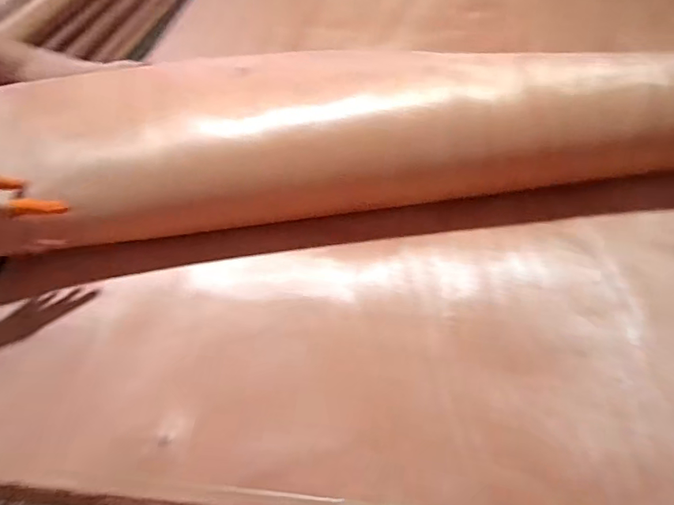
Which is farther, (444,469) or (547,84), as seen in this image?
(547,84)

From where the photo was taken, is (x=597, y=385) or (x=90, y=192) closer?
(x=597, y=385)

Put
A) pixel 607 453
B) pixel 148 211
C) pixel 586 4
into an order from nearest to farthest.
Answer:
pixel 607 453 → pixel 148 211 → pixel 586 4

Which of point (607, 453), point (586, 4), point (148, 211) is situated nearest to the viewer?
point (607, 453)

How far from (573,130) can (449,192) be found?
0.641 feet

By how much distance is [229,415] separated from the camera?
1.996ft

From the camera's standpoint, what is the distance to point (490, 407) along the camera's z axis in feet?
1.882

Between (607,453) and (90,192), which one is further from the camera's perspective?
(90,192)

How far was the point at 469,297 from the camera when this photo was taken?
2.116ft

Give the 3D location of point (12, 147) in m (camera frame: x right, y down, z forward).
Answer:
(-0.464, -0.154, 0.727)

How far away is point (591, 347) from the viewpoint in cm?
57.7

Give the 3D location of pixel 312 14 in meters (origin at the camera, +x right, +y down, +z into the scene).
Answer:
(-0.052, -0.580, 1.121)

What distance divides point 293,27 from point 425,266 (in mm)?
725

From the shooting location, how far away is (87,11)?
1.817 metres

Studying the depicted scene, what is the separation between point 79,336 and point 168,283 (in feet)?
0.432

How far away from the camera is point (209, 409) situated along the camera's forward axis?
2.021 feet

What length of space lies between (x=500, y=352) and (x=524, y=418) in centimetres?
8.6

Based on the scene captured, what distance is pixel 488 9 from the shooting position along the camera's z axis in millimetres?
1082

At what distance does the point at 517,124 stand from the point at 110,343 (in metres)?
0.639

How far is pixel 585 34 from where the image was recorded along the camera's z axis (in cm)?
96.6

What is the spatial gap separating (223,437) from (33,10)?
1676mm

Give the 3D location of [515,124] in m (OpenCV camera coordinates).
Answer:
(0.250, -0.178, 0.614)

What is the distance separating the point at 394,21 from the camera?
3.568 feet
